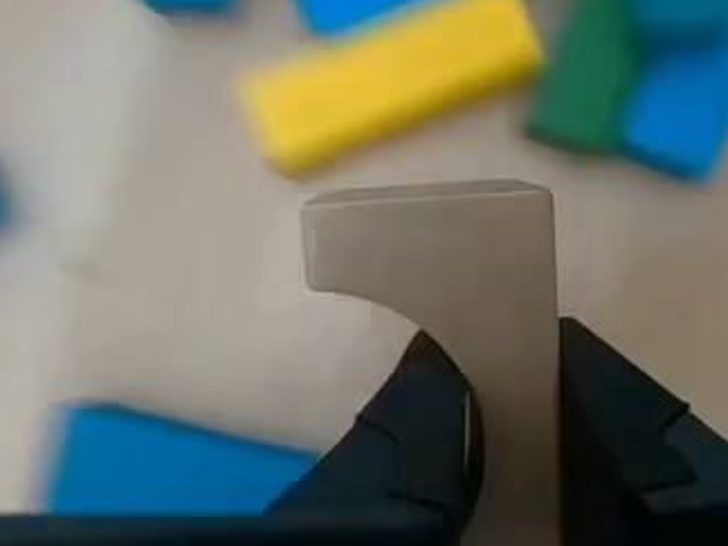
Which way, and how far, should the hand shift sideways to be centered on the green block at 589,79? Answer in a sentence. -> The left/right displacement of the green block at 589,79 relative to the tool tip is 34 millimetres to the right.
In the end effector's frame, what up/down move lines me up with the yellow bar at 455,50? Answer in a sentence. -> The gripper's vertical error to the yellow bar at 455,50, expressed in its own frame, is 39 millimetres up.
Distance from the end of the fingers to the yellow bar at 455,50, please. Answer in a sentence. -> The straight-line distance between the gripper tips and the yellow bar is 100 millimetres.
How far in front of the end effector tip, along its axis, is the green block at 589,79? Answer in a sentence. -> Along the gripper's pointing direction, the green block at 589,79 lies ahead of the fingertips by 89 millimetres.
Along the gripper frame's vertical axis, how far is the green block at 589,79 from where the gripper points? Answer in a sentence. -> According to the wrist camera, the green block at 589,79 sits relative to the claw's center line at 32 millimetres up.
